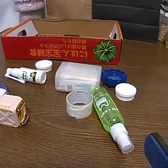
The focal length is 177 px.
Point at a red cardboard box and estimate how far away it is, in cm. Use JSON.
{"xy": [62, 49], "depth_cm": 44.1}
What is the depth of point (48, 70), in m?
0.41
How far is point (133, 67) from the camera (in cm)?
43.0
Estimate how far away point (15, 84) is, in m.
0.37
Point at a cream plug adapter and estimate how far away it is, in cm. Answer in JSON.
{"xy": [10, 110], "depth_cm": 24.3}
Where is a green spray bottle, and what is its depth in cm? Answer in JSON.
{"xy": [109, 115], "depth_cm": 24.5}
